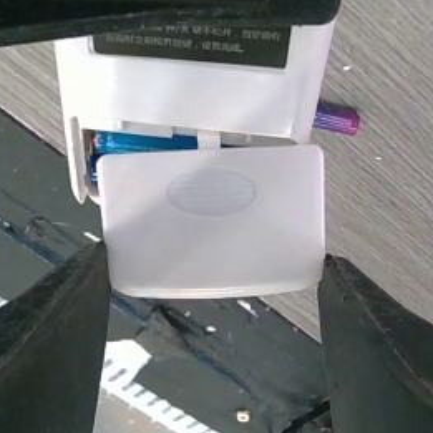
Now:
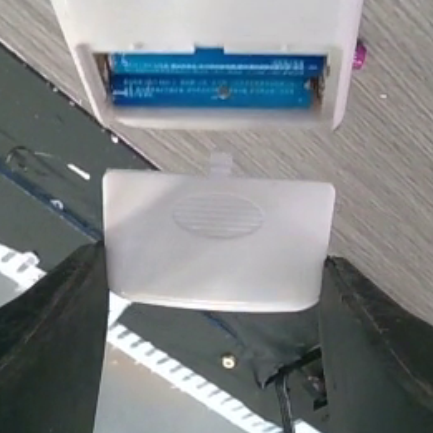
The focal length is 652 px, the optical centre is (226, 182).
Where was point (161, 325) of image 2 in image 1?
[176, 383]
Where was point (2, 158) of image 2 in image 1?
[21, 228]
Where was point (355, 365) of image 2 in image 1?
on the gripper
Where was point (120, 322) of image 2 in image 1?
[136, 381]
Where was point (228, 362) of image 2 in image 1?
[242, 416]
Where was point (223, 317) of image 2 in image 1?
[235, 370]
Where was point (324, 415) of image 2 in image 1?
out of view
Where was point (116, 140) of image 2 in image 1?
hidden
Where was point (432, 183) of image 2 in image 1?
[429, 236]
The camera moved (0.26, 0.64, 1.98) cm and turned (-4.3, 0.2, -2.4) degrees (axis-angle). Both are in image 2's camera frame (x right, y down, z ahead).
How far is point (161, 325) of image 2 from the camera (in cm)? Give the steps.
In image 1: (176, 383)
Lens distortion: small
Corrected for the turn = (176, 383) rotated by (4.3, -0.2, 2.4) degrees = (168, 328)
Disparity in x = 168 - 161 = 7 px, too small to triangulate
Estimated depth ≈ 39.8 cm
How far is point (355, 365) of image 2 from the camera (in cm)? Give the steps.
In image 1: it moves with the camera, so can't triangulate
Estimated depth ≈ 9.7 cm
